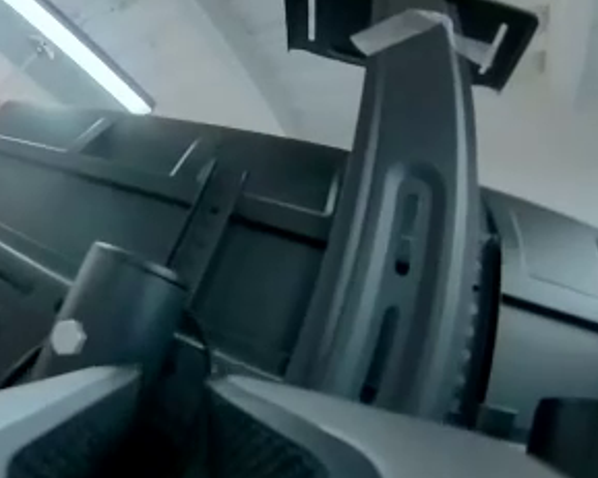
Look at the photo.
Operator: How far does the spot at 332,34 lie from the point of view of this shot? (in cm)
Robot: 33.8
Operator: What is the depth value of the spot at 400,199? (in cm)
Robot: 17.4
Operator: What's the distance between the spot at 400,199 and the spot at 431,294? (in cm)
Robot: 5.0
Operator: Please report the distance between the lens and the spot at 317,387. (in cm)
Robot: 13.9
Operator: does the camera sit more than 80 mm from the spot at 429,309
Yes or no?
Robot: yes
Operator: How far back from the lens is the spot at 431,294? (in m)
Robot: 0.158
